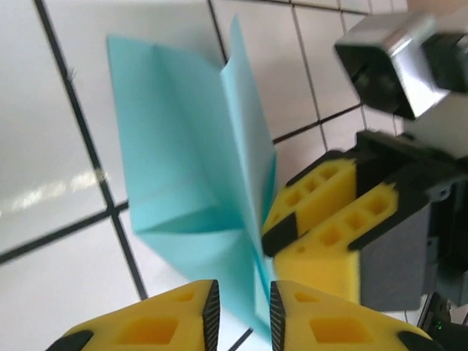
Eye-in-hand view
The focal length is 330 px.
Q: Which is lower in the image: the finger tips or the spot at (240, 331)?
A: In the image, the spot at (240, 331) appears lower than the finger tips.
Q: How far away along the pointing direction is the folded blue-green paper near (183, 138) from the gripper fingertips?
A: 9.7 cm more.
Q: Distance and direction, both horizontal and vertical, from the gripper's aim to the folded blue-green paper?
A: I'd say 3.2 cm to the left and 1.1 cm up.
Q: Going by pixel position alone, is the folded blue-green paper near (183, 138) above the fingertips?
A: Yes.
